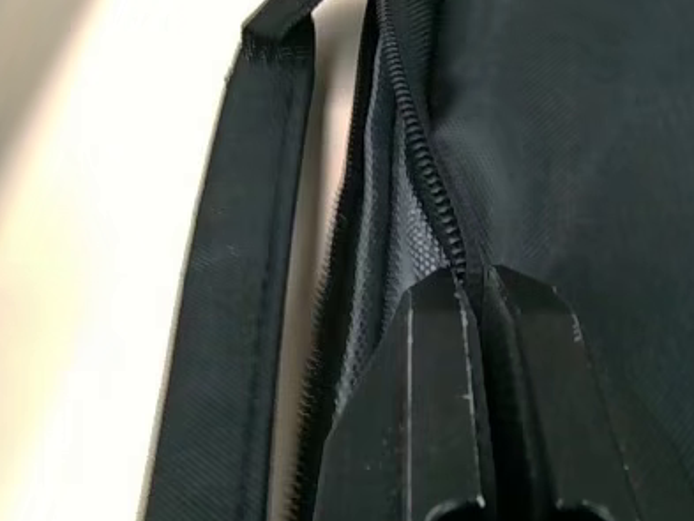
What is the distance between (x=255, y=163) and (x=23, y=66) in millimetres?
65

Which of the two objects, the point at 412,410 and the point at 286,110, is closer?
the point at 412,410

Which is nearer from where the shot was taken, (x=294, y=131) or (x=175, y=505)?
(x=175, y=505)

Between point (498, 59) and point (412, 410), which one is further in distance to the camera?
point (498, 59)

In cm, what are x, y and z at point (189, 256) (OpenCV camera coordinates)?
(-2.6, -0.1, 11.7)

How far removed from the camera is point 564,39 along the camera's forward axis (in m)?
0.124

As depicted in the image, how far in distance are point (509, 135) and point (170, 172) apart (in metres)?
0.065

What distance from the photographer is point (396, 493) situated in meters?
0.059

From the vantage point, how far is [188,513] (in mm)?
91

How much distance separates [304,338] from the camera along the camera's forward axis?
0.107 metres

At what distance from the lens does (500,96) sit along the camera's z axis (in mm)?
118

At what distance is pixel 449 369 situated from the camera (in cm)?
6.9

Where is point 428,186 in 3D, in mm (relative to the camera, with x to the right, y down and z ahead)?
(12, -11, 104)

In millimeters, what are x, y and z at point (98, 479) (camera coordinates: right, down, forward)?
(-37, 33, 109)

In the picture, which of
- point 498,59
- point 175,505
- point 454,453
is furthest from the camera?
point 498,59

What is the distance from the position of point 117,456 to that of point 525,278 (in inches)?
2.69

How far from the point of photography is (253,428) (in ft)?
0.313

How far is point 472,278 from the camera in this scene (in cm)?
9.6

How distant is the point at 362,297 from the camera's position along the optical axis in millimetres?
104

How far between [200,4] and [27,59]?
3.8 centimetres

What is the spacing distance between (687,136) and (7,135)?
0.129 meters

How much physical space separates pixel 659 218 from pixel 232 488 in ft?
0.245

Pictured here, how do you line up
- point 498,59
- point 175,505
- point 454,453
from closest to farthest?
1. point 454,453
2. point 175,505
3. point 498,59
